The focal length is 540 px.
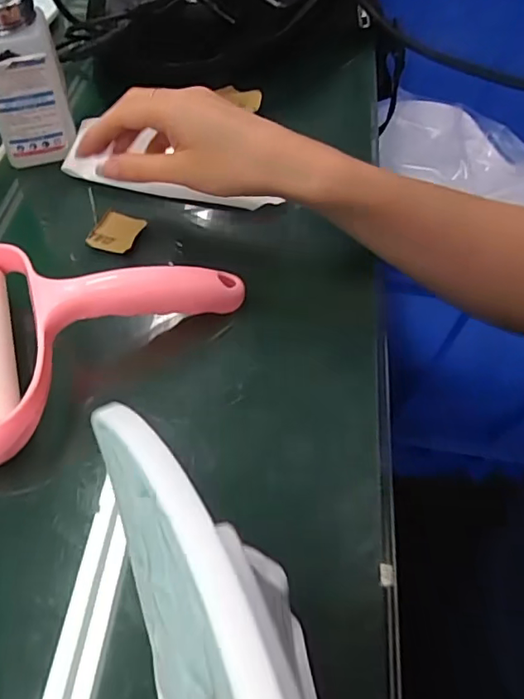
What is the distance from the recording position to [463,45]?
2.486 feet

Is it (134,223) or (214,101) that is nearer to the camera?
(214,101)

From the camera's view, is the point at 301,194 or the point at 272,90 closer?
the point at 301,194

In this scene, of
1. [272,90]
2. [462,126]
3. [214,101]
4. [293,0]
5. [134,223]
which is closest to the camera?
[214,101]

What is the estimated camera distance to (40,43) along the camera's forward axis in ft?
1.005

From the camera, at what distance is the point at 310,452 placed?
30.5cm

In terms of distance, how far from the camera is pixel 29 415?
25.6 centimetres

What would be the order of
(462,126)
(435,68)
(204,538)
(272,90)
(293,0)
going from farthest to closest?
(435,68) > (462,126) > (272,90) > (293,0) > (204,538)

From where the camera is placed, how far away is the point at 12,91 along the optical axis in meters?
0.320

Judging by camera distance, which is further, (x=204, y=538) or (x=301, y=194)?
(x=301, y=194)

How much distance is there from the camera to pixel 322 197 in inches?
11.89

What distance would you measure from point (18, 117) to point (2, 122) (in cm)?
1.2

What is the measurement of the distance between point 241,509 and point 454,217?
0.655 ft

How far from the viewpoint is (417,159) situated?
67.8 centimetres

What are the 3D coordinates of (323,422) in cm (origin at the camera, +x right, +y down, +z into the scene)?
(3.1, 3.5, 31.3)

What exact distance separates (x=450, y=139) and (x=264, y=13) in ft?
1.241

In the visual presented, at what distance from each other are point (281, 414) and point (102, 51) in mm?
303

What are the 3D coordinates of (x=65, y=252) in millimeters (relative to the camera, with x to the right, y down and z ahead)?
(-186, -91, 493)

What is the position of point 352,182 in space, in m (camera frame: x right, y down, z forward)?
(0.050, -0.094, 0.301)

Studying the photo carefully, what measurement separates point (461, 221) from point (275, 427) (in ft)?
0.526

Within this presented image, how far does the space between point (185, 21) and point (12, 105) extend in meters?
0.162

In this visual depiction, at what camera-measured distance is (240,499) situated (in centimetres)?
28.6

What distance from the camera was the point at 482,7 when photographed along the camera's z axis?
2.327ft
